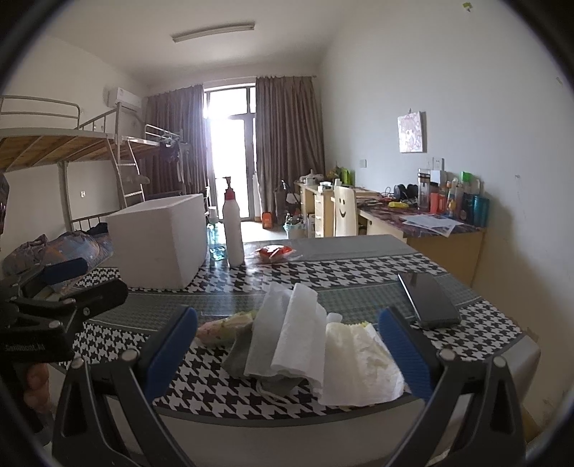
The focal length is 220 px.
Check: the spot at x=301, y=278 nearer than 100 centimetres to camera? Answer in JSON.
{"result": true}
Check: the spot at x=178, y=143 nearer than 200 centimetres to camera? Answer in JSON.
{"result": false}
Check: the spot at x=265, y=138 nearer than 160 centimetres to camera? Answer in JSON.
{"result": false}
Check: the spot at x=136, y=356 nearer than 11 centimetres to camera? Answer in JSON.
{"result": true}
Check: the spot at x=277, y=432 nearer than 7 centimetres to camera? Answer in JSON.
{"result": false}
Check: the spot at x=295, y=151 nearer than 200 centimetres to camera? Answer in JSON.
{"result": false}
